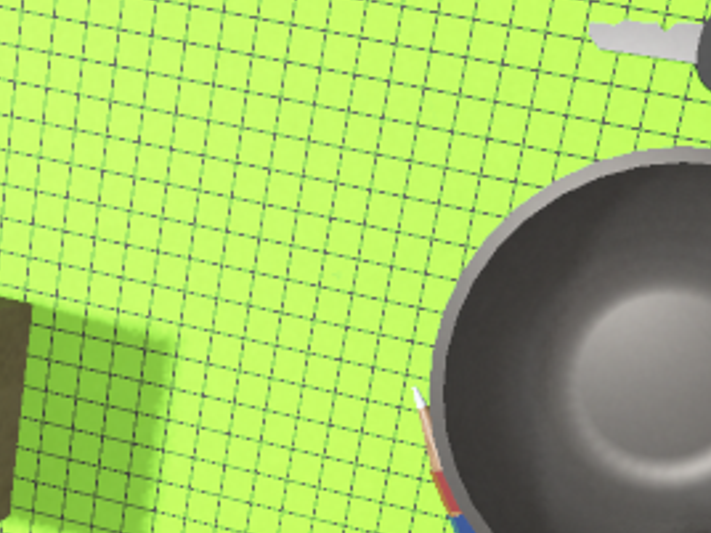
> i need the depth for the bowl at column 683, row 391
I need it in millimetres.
In this image, the depth of the bowl at column 683, row 391 is roughly 194 mm.
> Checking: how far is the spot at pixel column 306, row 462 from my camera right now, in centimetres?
Along the camera's viewing axis, the spot at pixel column 306, row 462 is 22.2 cm out.
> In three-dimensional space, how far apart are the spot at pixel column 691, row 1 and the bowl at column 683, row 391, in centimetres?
The spot at pixel column 691, row 1 and the bowl at column 683, row 391 are 8.5 cm apart.
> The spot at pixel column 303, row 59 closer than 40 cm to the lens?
Yes.
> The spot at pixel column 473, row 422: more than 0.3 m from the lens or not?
No.
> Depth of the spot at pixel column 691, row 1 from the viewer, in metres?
The camera is separated from the spot at pixel column 691, row 1 by 0.194 m.
